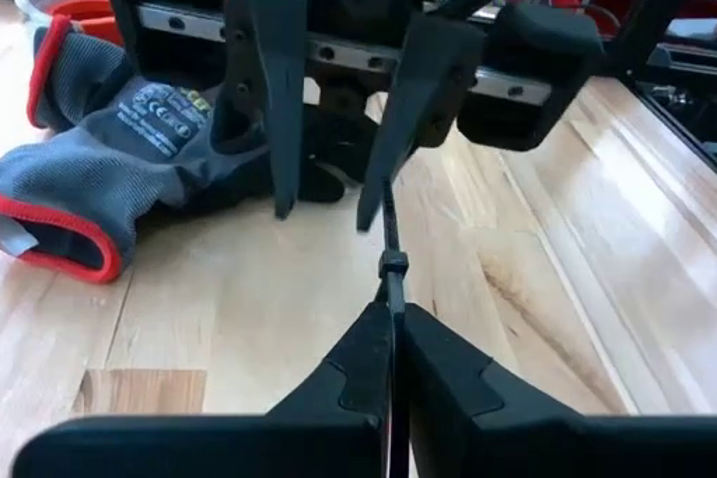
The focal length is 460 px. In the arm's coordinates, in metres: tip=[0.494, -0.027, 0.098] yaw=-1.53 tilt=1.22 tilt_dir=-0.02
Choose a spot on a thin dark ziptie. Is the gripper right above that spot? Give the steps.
Thin dark ziptie: pixel (392, 274)
Spot straight below the gripper: (341, 476)
Gap right in the picture: about -0.002 m
Gap up in the picture: about 0.006 m
Picture right, in the arm's axes = (cos(yaw), sin(yaw)) = (cos(-1.53), sin(-1.53)) = (0.041, -0.999)
Picture up, in the arm's axes = (-sin(yaw), cos(yaw)) = (0.999, 0.041)
Move = gap right * picture right + gap up * picture up = -0.002 * (0.041, -0.999) + 0.006 * (0.999, 0.041) = (0.006, 0.002) m
New position = tip + move = (0.494, -0.027) + (0.006, 0.002) = (0.500, -0.025) m
Distance to move = sqrt(0.006^2 + 0.002^2) = 0.006 m
Lined up (within 0.02 m)? 0.006 < 0.02, so yes
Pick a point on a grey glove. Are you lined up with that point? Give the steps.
Grey glove: pixel (111, 133)
Spot straight below the gripper: (341, 476)
Gap right in the picture: about -0.130 m
Gap up in the picture: about 0.145 m
Picture right, in the arm's axes = (cos(yaw), sin(yaw)) = (cos(-1.53), sin(-1.53)) = (0.041, -0.999)
Picture up, in the arm's axes = (-sin(yaw), cos(yaw)) = (0.999, 0.041)
Move = gap right * picture right + gap up * picture up = -0.130 * (0.041, -0.999) + 0.145 * (0.999, 0.041) = (0.140, 0.136) m
New position = tip + move = (0.494, -0.027) + (0.140, 0.136) = (0.634, 0.109) m
Distance to move = sqrt(0.140^2 + 0.136^2) = 0.195 m
Lined up (within 0.02 m)? 0.195 >= 0.02, so no
